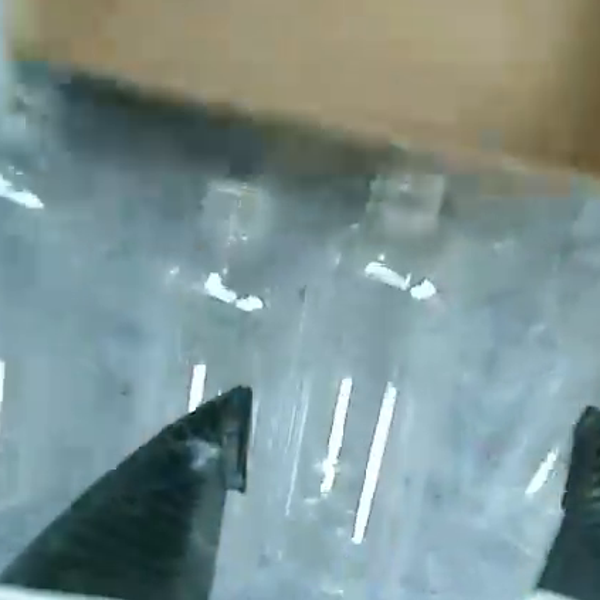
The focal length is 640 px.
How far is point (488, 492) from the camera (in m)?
0.20
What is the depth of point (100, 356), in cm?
19.7
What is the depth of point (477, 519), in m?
0.21
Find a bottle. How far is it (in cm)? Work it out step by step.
Position in the image: (356, 447)
Edges: (298, 386), (432, 410)
Size in the image = √((432 − 298)² + (410 − 386)²) = 136 px
True size ≈ 4.2 cm
Depth = focal length × true size / size in the image = 640 × 4.2 / 136 = 19.8 cm
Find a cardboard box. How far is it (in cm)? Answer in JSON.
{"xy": [548, 60], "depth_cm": 17.9}
